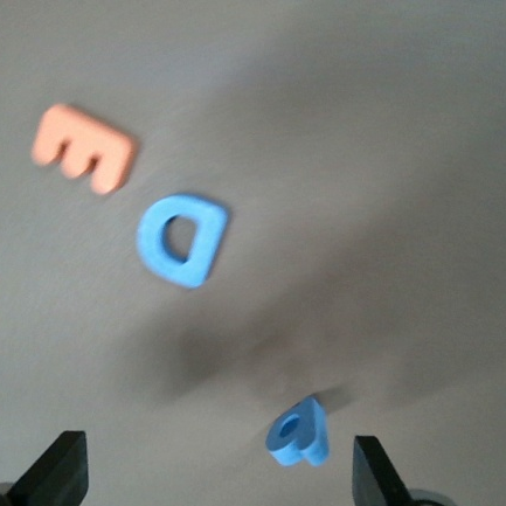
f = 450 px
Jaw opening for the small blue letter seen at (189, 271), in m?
0.029m
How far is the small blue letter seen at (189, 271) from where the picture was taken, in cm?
16.8cm
